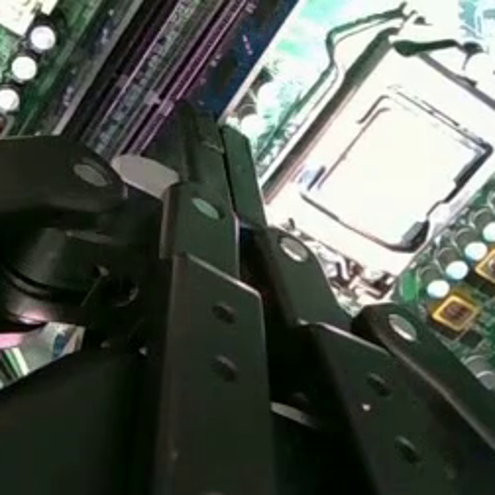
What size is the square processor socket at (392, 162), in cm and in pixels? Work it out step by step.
Actual span ≈ 5.4 cm
Edge pixels: (331, 247), (455, 77)
Apparent span = √((455 − 331)² + (247 − 77)²) = 210 px
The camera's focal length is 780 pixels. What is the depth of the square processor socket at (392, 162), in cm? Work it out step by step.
Depth = focal length × actual span / apparent span = 780 × 5.4 / 210 = 20.1 cm
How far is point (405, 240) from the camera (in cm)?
21.2
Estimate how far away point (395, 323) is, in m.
0.120
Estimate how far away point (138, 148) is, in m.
0.200
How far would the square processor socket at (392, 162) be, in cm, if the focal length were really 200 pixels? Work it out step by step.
Depth = focal length × actual span / apparent span = 200 × 5.4 / 210 = 5.1 cm
